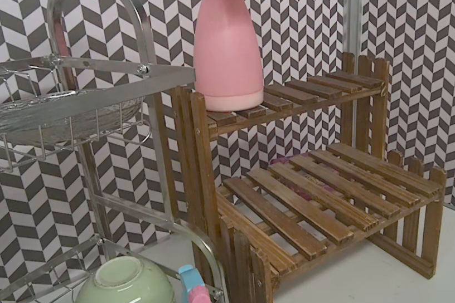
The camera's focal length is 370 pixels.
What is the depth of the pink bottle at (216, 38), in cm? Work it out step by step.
True span ≈ 6.7 cm
Edge pixels: (194, 40), (256, 35)
Span in pixels = √((256 − 194)² + (40 − 35)²) = 62 px
Distance = focal length × true span ÷ span in pixels = 370 × 6.7 ÷ 62 = 40.0 cm
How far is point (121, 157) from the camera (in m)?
0.629
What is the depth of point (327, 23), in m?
0.899
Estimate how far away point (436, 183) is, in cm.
48.9
